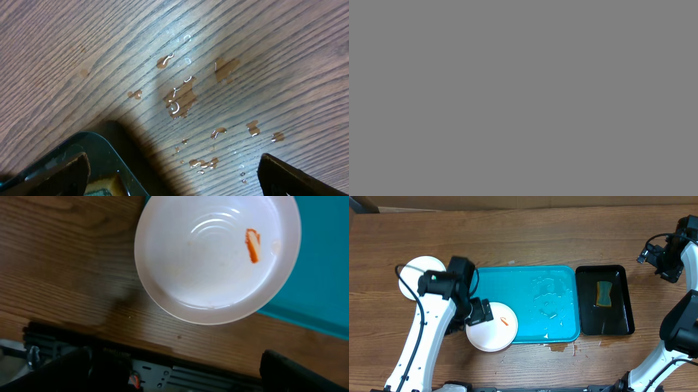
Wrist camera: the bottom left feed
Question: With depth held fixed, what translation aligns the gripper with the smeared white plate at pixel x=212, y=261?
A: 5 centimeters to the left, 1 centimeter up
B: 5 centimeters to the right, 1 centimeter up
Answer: B

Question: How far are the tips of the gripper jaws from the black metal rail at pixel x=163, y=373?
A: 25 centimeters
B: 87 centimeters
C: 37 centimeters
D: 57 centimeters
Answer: A

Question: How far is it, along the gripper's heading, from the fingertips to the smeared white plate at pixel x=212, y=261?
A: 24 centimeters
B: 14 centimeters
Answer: B

